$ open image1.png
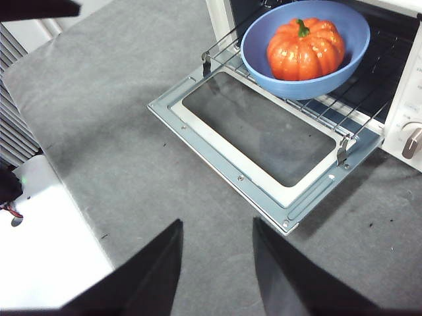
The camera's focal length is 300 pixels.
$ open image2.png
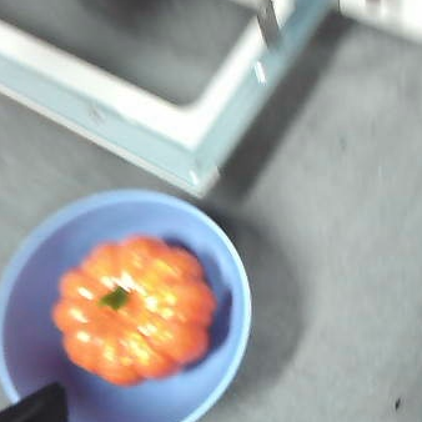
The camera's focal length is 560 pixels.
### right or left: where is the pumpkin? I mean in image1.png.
Right

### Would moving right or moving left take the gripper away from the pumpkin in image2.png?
Right

